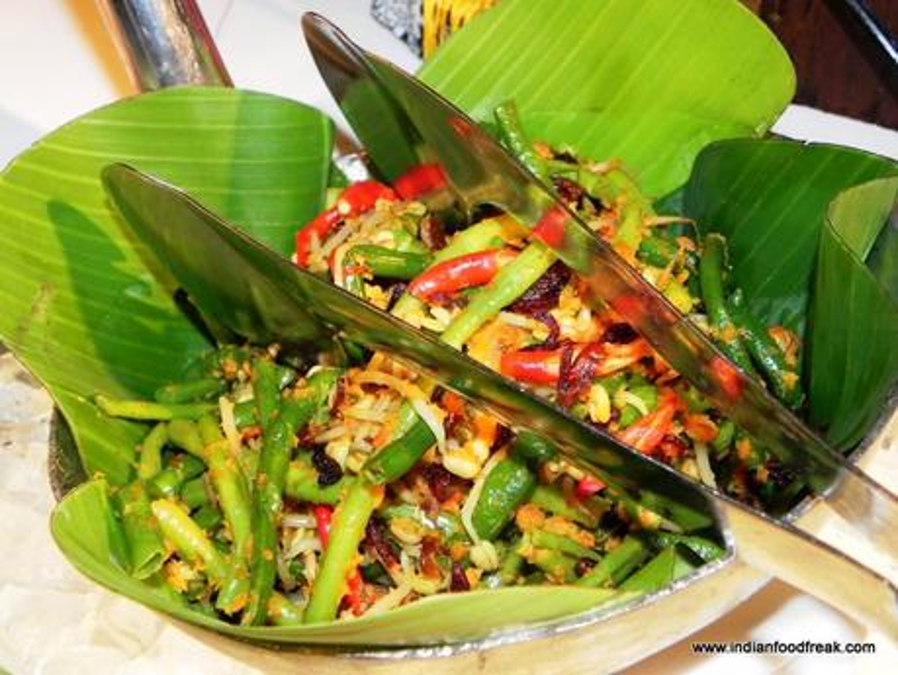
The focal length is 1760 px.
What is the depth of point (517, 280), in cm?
47.0
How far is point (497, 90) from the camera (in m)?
0.547
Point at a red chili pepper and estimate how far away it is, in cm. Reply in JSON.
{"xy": [460, 272], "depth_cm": 48.2}
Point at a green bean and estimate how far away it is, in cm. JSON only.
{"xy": [276, 476], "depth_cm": 46.1}
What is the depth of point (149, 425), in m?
0.511
